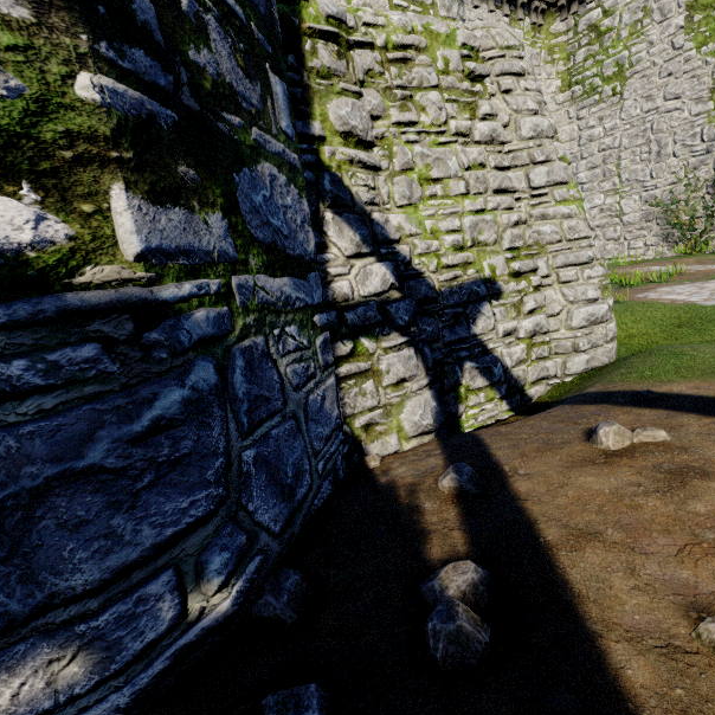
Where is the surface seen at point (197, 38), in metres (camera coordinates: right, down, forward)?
(-0.92, -1.82, 2.15)

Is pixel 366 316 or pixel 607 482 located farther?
pixel 366 316

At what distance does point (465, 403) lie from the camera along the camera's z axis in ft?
17.9

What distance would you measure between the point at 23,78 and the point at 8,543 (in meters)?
1.65

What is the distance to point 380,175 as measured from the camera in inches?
198

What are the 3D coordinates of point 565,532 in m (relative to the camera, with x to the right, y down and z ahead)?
(1.23, 1.03, 2.26)

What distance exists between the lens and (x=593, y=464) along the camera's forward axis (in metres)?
2.89

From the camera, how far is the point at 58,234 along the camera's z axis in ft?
4.58

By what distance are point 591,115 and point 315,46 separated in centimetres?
2039

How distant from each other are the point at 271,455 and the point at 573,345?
5.54 metres

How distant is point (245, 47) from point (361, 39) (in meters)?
3.01

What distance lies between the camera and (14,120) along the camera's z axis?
129 centimetres

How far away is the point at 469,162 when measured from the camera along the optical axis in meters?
5.61

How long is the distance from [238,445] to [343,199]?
3363mm

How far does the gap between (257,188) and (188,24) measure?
2.99 feet

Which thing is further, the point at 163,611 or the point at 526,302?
the point at 526,302

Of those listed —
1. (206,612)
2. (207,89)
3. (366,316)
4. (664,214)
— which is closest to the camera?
(206,612)

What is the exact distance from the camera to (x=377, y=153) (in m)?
4.99

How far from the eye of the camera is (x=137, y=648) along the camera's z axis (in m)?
1.64

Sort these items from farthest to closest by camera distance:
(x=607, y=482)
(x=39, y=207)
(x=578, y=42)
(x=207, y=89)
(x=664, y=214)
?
(x=578, y=42)
(x=664, y=214)
(x=607, y=482)
(x=207, y=89)
(x=39, y=207)

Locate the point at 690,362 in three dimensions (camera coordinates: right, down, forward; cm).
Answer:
(415, 7, 478)

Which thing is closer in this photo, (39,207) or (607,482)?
(39,207)

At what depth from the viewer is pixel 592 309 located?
613cm
